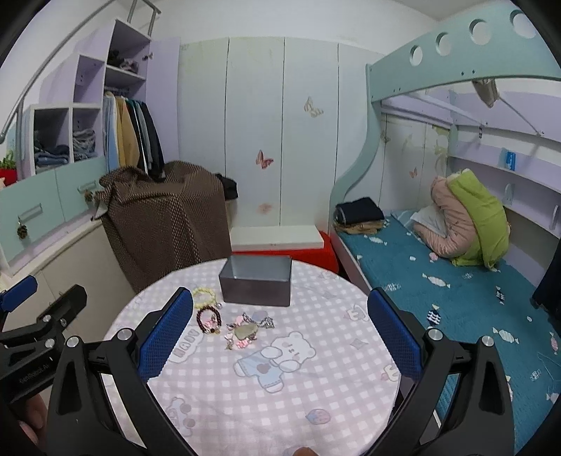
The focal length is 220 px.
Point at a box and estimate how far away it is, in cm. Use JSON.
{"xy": [256, 281], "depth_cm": 40.1}
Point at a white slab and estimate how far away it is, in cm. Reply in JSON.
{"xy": [280, 242], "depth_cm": 137.0}
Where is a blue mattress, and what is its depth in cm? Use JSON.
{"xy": [438, 281], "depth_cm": 85.9}
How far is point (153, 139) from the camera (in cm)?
114.9
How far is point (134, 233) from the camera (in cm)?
81.2
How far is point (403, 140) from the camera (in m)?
1.40
